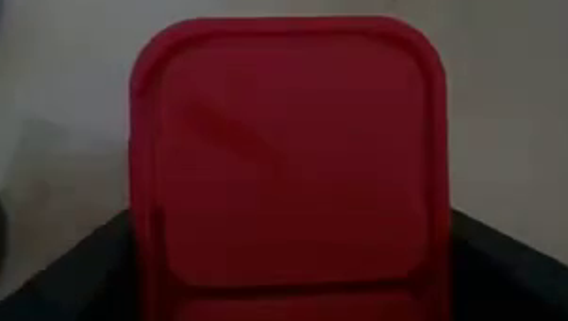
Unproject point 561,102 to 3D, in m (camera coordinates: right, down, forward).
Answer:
(0.102, -0.022, 0.235)

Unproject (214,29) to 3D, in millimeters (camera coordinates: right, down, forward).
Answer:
(-10, -18, 84)

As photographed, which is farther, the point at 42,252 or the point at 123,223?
the point at 42,252

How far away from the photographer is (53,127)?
201mm

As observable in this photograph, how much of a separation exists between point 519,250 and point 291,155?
0.035 meters

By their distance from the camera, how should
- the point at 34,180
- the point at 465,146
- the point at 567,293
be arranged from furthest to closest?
1. the point at 465,146
2. the point at 34,180
3. the point at 567,293

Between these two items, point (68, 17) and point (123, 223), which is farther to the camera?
point (68, 17)

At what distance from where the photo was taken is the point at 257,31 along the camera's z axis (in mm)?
85

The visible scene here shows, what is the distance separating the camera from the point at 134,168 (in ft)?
0.273

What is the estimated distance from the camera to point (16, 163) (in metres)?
0.198

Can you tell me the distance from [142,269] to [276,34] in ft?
0.125

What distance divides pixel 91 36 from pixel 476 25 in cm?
13.9

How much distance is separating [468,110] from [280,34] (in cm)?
15.7

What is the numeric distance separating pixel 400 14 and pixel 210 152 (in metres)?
0.158

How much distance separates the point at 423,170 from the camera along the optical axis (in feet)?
0.293

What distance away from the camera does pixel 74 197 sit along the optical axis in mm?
202

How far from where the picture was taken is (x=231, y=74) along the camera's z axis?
0.276ft

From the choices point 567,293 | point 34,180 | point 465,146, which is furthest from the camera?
point 465,146

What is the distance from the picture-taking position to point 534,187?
233 mm

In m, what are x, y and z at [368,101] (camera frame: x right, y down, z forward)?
(0.012, -0.009, 0.088)

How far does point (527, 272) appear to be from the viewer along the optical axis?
0.265 feet
